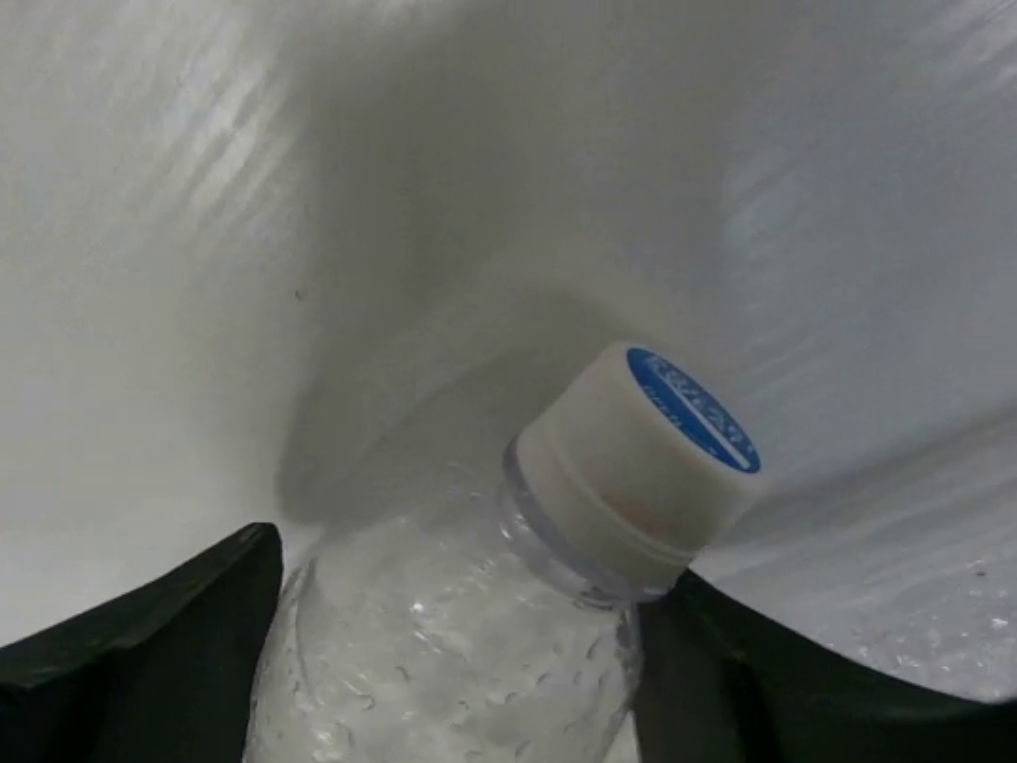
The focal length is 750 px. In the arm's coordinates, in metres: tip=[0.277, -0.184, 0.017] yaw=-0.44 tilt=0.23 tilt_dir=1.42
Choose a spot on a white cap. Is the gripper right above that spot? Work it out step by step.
White cap: pixel (639, 455)
Spot straight below the gripper: (446, 544)
Offset right in the picture ≈ 0.030 m
Offset up in the picture ≈ 0.046 m
Picture right, in the arm's axes = (cos(yaw), sin(yaw)) = (cos(-0.44), sin(-0.44)) = (0.905, -0.426)
Picture up, in the arm's axes = (-sin(yaw), cos(yaw)) = (0.426, 0.905)
Move = offset right * picture right + offset up * picture up = 0.030 * (0.905, -0.426) + 0.046 * (0.426, 0.905) = (0.047, 0.029) m
Goal = tip + move = (0.277, -0.184) + (0.047, 0.029) = (0.324, -0.155) m
Length of the move = sqrt(0.047^2 + 0.029^2) = 0.055 m
Lined up (within 0.02 m)? 0.055 >= 0.02, so no
